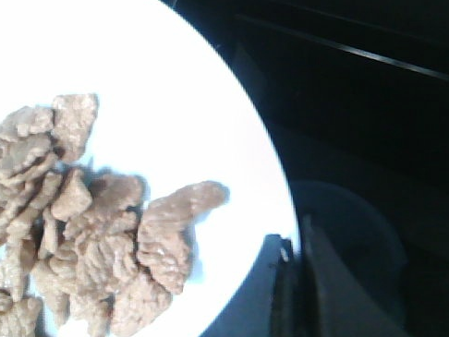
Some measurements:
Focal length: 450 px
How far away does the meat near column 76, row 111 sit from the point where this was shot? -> 14.5 cm
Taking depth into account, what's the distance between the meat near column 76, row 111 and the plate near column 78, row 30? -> 2.6 cm
